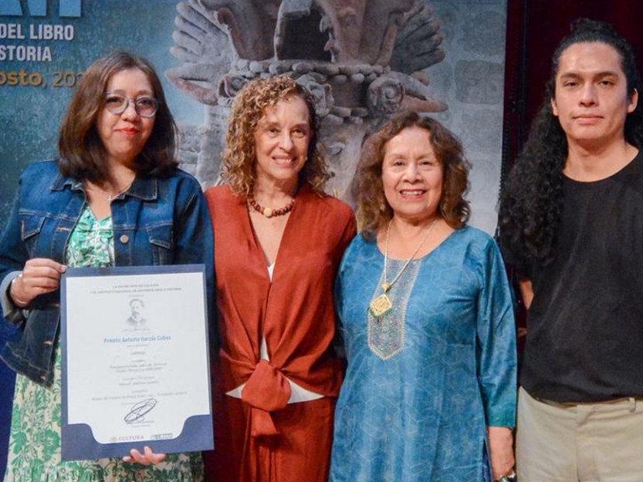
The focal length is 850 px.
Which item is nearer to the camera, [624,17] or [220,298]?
[220,298]

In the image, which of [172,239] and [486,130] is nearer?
[172,239]

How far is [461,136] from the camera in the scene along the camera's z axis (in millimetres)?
3568

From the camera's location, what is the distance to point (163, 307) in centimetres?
205

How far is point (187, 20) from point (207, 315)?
5.71 ft

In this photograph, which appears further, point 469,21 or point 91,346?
point 469,21

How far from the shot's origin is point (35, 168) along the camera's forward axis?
227cm

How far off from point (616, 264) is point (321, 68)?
1788 millimetres

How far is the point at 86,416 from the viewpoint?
1994 millimetres

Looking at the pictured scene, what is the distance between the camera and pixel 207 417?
6.75 ft

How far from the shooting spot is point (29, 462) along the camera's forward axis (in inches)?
85.8

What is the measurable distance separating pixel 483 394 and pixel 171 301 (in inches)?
34.4

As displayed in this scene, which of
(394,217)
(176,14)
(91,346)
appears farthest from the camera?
(176,14)

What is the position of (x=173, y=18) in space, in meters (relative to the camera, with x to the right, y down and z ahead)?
(-0.60, -0.89, 3.46)

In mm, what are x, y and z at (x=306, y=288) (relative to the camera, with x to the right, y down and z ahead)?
(-42, 131, 2336)

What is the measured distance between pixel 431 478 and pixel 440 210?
72 centimetres

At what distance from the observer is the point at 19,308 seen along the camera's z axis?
220 cm

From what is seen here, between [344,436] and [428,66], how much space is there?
71.2 inches

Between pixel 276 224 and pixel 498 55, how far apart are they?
158cm

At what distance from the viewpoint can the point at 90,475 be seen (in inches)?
84.4

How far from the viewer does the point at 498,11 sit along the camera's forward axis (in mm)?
3522

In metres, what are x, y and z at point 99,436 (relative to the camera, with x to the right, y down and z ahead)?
(-0.51, 0.45, 2.00)

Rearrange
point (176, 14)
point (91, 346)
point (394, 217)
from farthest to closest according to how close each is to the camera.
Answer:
point (176, 14) > point (394, 217) > point (91, 346)
